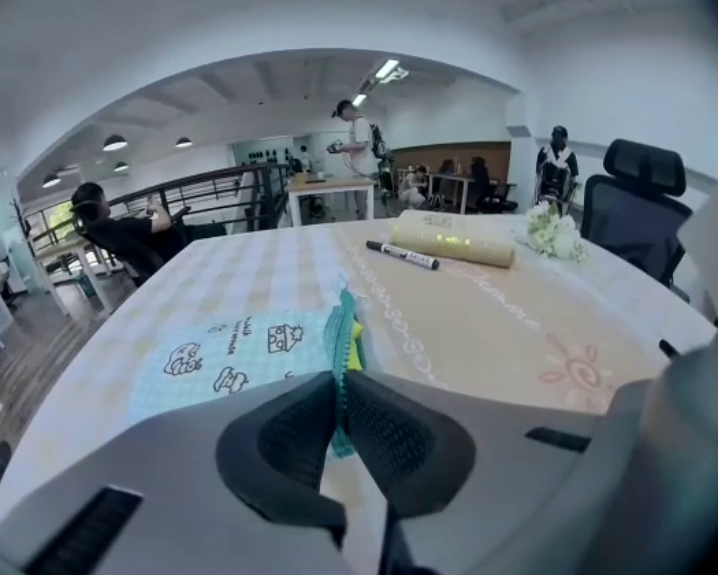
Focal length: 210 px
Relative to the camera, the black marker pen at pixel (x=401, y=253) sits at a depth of 14.1 in.
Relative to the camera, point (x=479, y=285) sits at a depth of 11.3 in.
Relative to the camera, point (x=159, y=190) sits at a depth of 62.1 in.
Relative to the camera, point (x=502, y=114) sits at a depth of 93.3 in.
